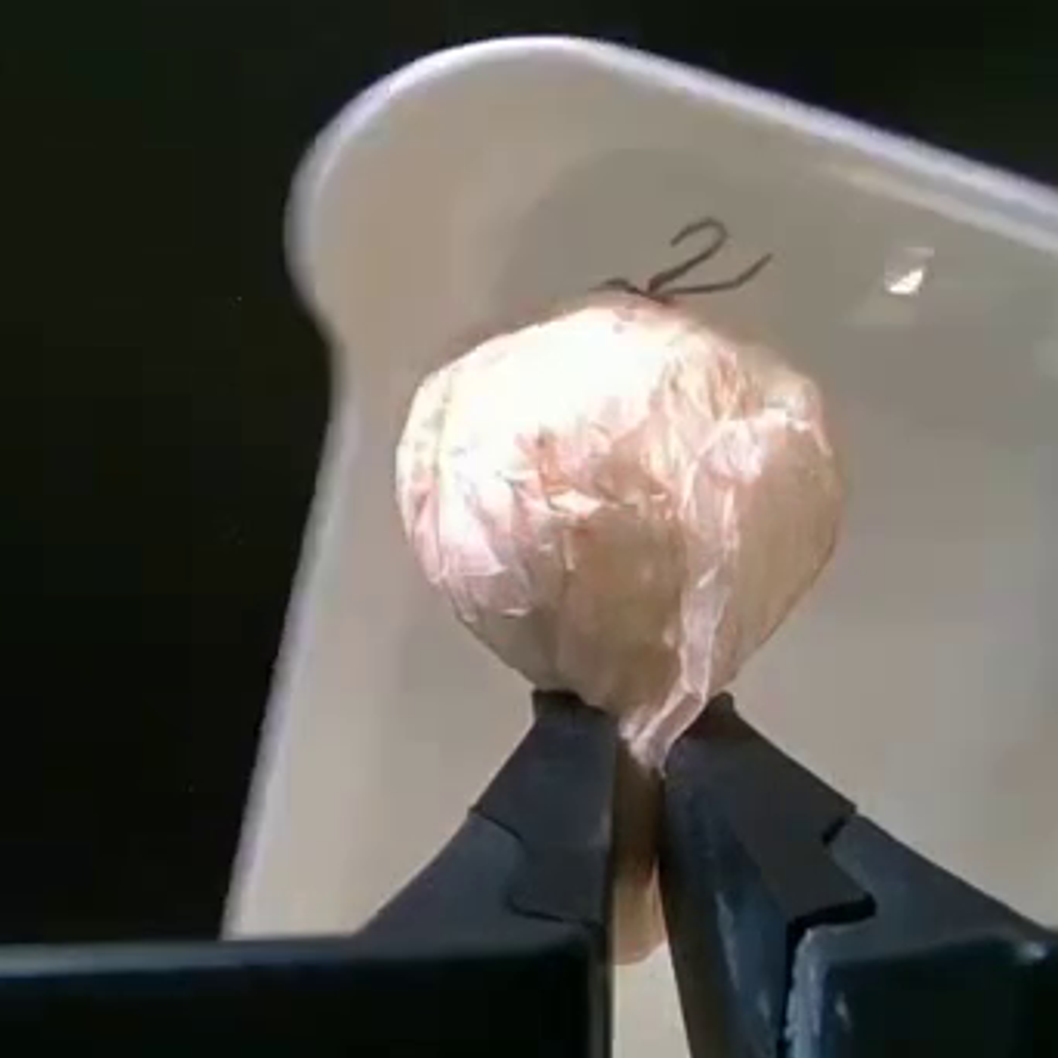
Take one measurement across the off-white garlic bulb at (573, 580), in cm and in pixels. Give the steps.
Actual size ≈ 4.0 cm
Edge pixels: (400, 501), (743, 659)
Apparent size = √((743 − 400)² + (659 − 501)²) = 378 px
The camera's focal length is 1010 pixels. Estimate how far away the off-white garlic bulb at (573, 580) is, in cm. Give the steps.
Distance = focal length × actual size ÷ apparent size = 1010 × 4.0 ÷ 378 = 10.7 cm
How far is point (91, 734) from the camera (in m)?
0.228
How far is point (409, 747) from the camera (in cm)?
21.3
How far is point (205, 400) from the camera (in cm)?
18.8
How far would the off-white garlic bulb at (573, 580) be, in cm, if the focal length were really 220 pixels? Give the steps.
Distance = focal length × actual size ÷ apparent size = 220 × 4.0 ÷ 378 = 2.3 cm
